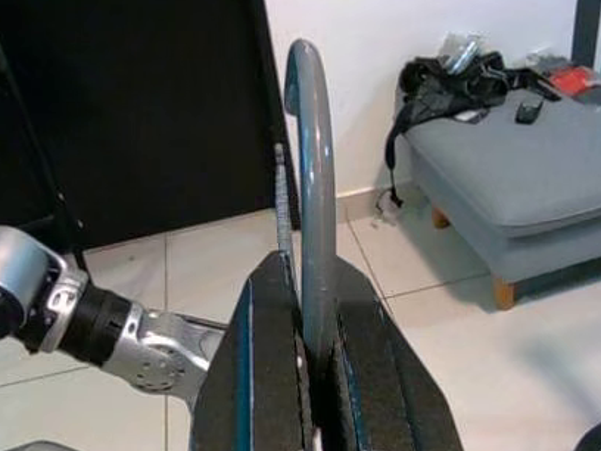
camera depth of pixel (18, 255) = 380mm
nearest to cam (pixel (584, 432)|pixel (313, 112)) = pixel (313, 112)
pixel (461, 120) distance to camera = 1359mm
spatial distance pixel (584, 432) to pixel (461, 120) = 669mm
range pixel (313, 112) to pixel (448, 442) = 43mm
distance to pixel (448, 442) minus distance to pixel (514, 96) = -1342mm
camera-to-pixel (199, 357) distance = 407mm
